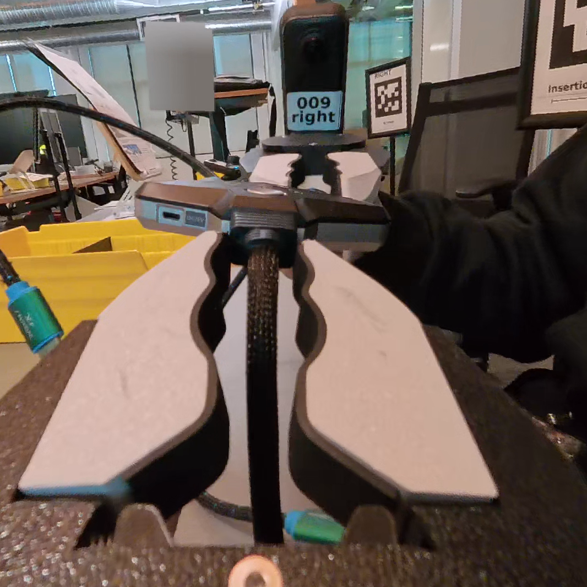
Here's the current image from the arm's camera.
Q: please estimate depth for the point at (48, 152)
A: The depth is 2290 mm.
Q: which of the point at (560, 366) and the point at (204, 510) does the camera see from farther away
A: Farther: the point at (560, 366)
Q: Report the depth value at the point at (420, 101).
A: Close to 1636 mm.
Q: How far away from the viewer does the point at (54, 309) sit?
A: Roughly 460 mm from the viewpoint.
